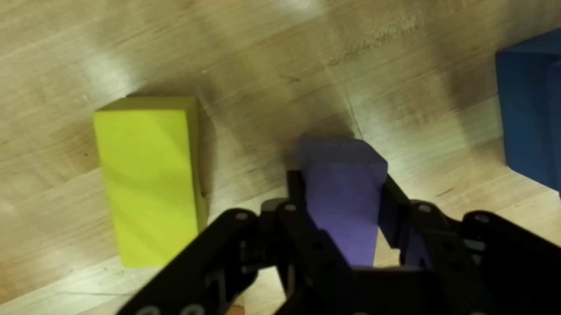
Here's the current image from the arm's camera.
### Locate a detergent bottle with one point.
No detergent bottle in view

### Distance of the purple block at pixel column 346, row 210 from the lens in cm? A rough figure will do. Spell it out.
Fifteen centimetres

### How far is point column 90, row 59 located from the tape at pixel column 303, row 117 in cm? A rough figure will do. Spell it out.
Not found

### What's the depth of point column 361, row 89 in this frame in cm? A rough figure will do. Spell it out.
Seventeen centimetres

